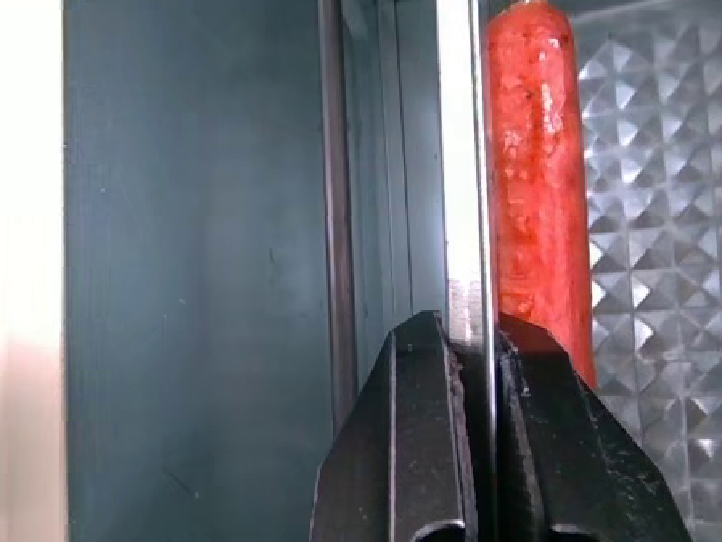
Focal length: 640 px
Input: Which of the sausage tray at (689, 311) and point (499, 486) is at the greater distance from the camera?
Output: The sausage tray at (689, 311) is further.
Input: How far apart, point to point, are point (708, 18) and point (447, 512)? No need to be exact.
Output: approx 230 millimetres
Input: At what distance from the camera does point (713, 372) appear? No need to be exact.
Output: It's about 215 millimetres away.
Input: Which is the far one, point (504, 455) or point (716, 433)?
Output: Probably point (716, 433).
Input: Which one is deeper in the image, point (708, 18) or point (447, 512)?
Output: Point (708, 18), I'd say.
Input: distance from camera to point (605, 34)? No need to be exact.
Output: Estimated at 237 millimetres.
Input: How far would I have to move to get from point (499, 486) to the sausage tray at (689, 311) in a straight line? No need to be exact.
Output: Around 178 millimetres, point to point.
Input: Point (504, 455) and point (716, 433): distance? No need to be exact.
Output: 181 millimetres
